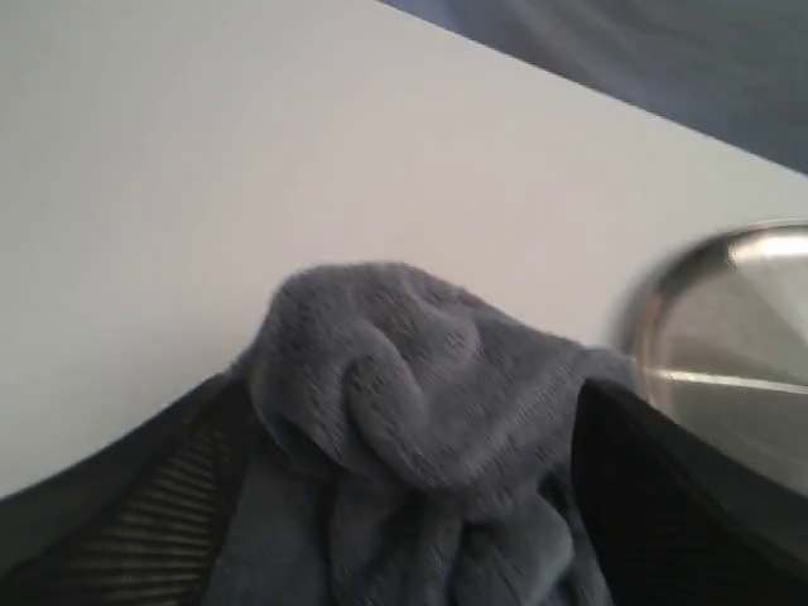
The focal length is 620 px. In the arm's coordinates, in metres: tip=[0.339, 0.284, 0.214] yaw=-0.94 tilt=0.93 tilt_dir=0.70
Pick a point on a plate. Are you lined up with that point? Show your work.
Plate: at (732, 328)
Going straight down, the gripper lands at: (430, 564)
Offset right in the image ≈ 0.184 m
Offset up in the image ≈ 0.147 m
Image right, in the arm's axes = (cos(yaw), sin(yaw)) = (cos(-0.94), sin(-0.94)) = (0.590, -0.808)
Image up, in the arm's axes = (-sin(yaw), cos(yaw)) = (0.808, 0.590)
Move = offset right × image right + offset up × image up = 0.184 × (0.590, -0.808) + 0.147 × (0.808, 0.590) = (0.227, -0.062) m
Goal = tip + move = (0.339, 0.284) + (0.227, -0.062) = (0.566, 0.222) m
Length of the move = √(0.227² + (-0.062)²) = 0.235 m
Lined up (within 0.02 m)? 0.235 ≥ 0.02, so no
